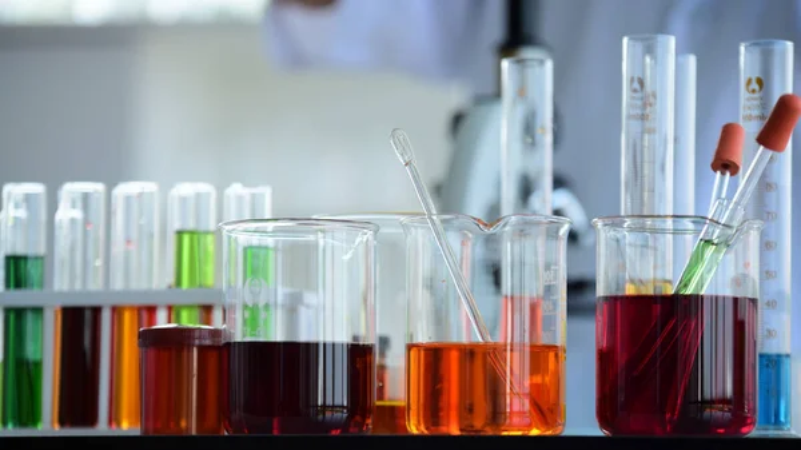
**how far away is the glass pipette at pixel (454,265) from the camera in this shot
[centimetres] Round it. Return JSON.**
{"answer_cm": 79}

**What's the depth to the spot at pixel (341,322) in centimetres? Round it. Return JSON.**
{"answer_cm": 80}

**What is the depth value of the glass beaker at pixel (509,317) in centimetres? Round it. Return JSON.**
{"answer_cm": 79}

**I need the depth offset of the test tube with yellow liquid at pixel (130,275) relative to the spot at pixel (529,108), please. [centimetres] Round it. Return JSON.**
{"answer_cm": 19}

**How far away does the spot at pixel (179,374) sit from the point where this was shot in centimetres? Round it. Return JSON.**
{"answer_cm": 82}

